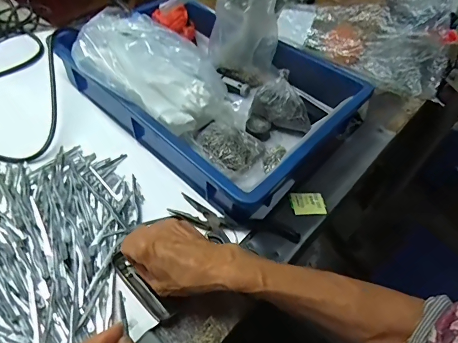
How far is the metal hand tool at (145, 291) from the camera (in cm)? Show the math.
Edges: (114, 258), (169, 318)
True size across the view ≈ 8.6 cm
Size in pixels = √((169 - 114)² + (318 - 258)²) = 81 px
Focal length ≈ 360 px
Distance = focal length × true size / size in pixels = 360 × 8.6 / 81 = 38.2 cm
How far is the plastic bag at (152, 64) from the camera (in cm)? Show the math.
Edges: (86, 22), (234, 122)
True size across the view ≈ 24.1 cm
Size in pixels = √((234 - 86)² + (122 - 22)²) = 179 px
Distance = focal length × true size / size in pixels = 360 × 24.1 / 179 = 48.5 cm
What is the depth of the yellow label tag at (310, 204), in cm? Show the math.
Edges: (290, 204), (325, 204)
True size across the view ≈ 4.6 cm
Size in pixels = 325 - 290 = 35 px
Distance = focal length × true size / size in pixels = 360 × 4.6 / 35 = 47.3 cm
